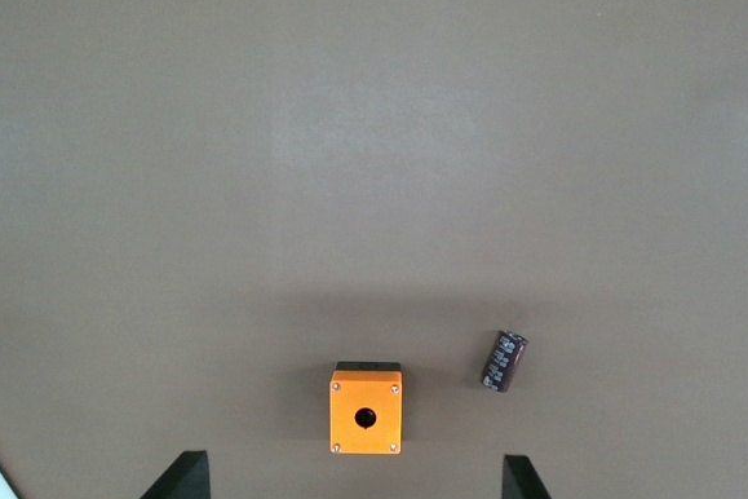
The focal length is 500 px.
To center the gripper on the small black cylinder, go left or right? Right.
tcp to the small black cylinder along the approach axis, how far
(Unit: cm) Around 35.9 cm.
